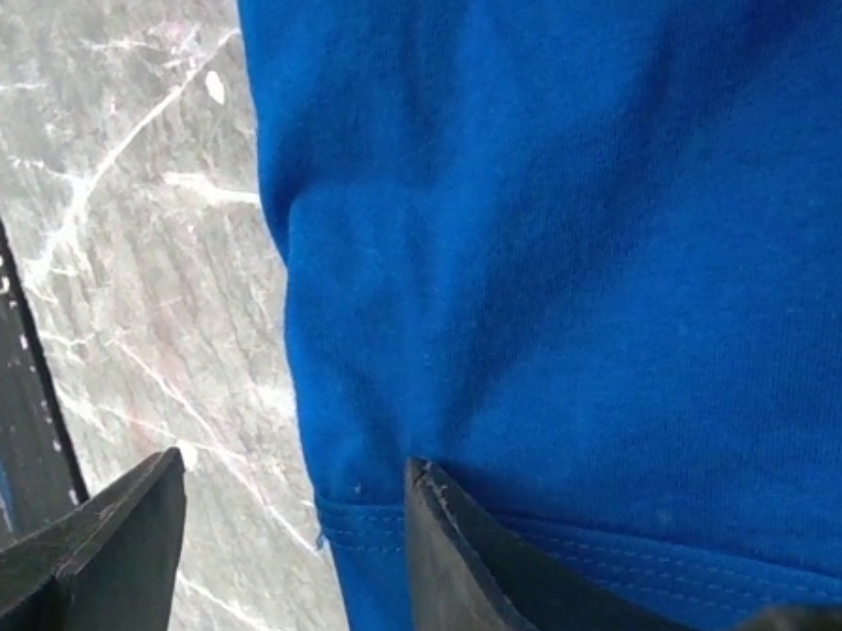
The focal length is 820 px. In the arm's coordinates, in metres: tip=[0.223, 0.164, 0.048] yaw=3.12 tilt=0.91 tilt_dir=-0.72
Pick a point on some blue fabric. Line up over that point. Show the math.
Blue fabric: pixel (683, 162)
Spot straight below the gripper: (326, 459)
Error right in the image ≈ 0.053 m
Error up in the image ≈ 0.057 m
Image right, in the arm's axes = (cos(yaw), sin(yaw)) = (cos(3.12), sin(3.12)) = (-1.000, 0.022)
Image up, in the arm's axes = (-sin(yaw), cos(yaw)) = (-0.022, -1.000)
Move = error right * image right + error up * image up = 0.053 * (-1.000, 0.022) + 0.057 * (-0.022, -1.000) = (-0.054, -0.056) m
New position = tip + move = (0.223, 0.164) + (-0.054, -0.056) = (0.169, 0.108) m
Length of the move = sqrt((-0.054)^2 + (-0.056)^2) = 0.078 m
Lined up to begin with (within 0.02 m)? 0.078 >= 0.02, so no
